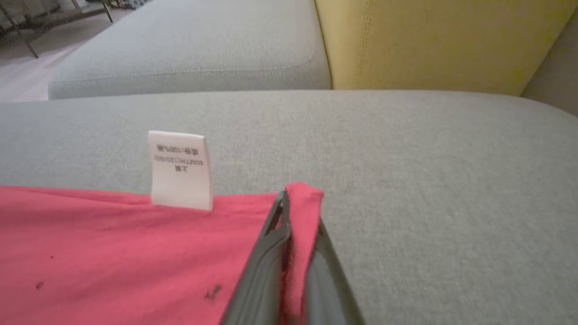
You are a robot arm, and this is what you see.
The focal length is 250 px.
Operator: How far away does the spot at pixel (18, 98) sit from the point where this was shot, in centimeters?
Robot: roughly 116.3 centimetres
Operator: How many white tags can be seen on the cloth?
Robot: There is one white tag on the cloth.
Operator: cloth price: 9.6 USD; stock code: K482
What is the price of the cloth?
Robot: 9.6 USD
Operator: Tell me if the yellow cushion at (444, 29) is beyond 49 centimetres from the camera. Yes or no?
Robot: no
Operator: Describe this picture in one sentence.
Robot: A gripper is holding the edge of a pinkish-red cloth with a white tag on it, in front of grey and yellow upholstered furniture.
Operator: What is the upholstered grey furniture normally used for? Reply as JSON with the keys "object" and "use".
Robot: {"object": "upholstered grey furniture", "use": "sitting or resting on"}
